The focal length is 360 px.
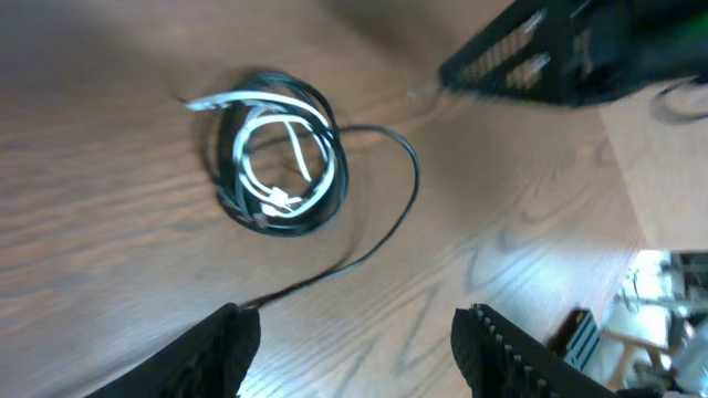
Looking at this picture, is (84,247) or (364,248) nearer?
(84,247)

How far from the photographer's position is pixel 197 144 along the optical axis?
305 millimetres

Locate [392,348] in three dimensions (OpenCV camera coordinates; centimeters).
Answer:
(3.8, 16.1, 38.6)

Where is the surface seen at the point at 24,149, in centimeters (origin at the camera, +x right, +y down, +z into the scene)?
(-22.6, -3.4, 24.2)

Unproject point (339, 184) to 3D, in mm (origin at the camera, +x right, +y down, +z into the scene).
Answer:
(-18, -16, 374)

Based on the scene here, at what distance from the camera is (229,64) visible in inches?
13.05

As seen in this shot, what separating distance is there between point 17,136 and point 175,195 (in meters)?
0.104

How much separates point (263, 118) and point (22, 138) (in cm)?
17.1

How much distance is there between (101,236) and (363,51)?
0.326 m

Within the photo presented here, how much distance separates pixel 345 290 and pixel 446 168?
215 mm

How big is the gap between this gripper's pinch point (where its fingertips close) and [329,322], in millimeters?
270

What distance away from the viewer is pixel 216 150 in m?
0.313

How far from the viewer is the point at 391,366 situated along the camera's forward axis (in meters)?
0.382

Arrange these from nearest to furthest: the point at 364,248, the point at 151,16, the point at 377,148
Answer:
the point at 151,16, the point at 364,248, the point at 377,148

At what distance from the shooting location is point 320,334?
1.123 feet

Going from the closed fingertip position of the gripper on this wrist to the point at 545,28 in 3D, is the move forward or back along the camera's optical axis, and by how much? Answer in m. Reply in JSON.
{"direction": "forward", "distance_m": 0.089}

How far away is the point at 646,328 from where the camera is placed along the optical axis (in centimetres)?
244.7

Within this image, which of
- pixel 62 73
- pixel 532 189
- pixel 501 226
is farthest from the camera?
pixel 532 189

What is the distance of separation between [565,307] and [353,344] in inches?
16.41

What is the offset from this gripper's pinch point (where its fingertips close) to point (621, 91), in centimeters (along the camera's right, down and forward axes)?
(14.8, -9.4, 10.2)

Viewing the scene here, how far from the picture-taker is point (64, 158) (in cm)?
25.3

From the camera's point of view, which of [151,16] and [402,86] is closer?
[151,16]

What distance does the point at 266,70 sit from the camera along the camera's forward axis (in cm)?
35.1

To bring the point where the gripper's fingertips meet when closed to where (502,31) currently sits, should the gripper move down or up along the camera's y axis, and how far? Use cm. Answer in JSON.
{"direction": "up", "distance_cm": 12.6}

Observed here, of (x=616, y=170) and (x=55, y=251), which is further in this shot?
(x=616, y=170)

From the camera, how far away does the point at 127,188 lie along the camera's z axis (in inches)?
10.71

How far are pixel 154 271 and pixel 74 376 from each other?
0.080m
